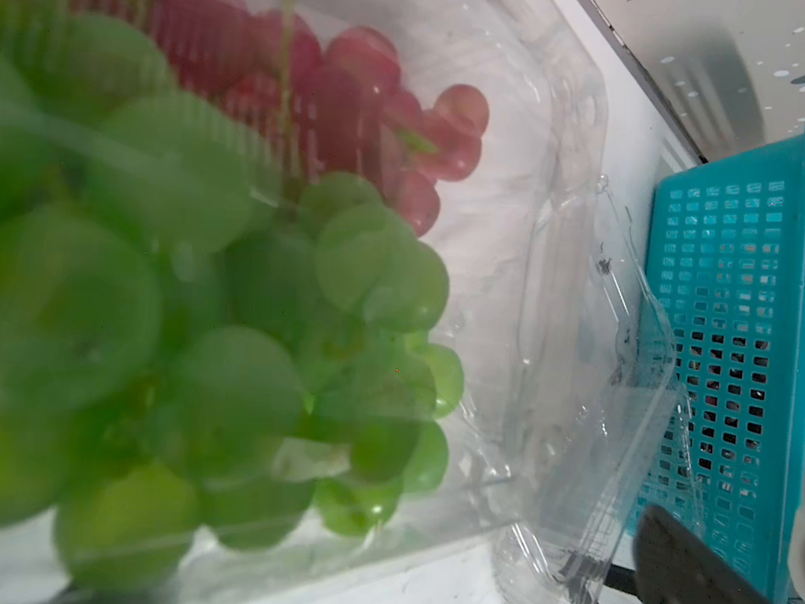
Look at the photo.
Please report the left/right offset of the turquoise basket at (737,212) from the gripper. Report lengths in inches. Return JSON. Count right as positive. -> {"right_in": 10}
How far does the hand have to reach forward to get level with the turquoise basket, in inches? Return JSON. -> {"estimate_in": 10}
